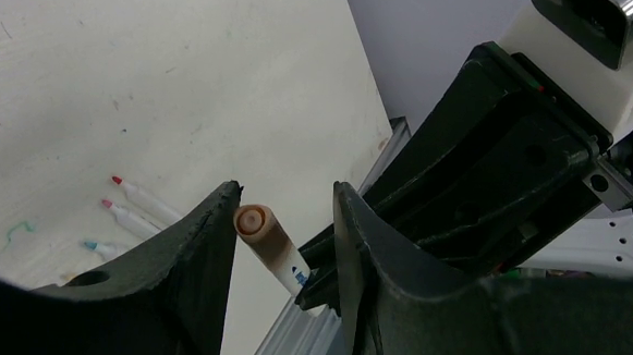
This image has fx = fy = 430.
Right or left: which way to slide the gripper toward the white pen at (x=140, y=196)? Left.
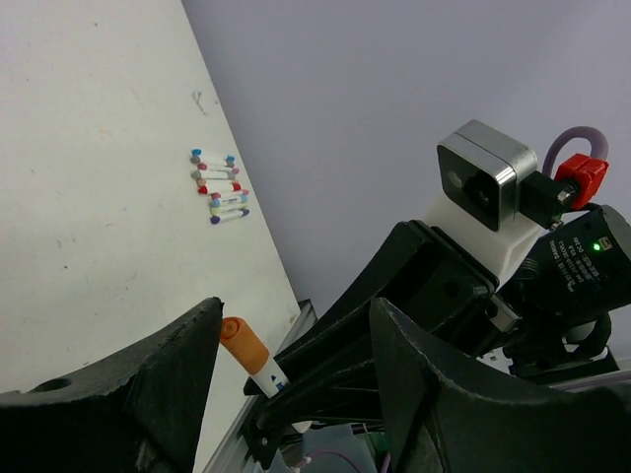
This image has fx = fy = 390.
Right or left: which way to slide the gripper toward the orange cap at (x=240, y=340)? Left.
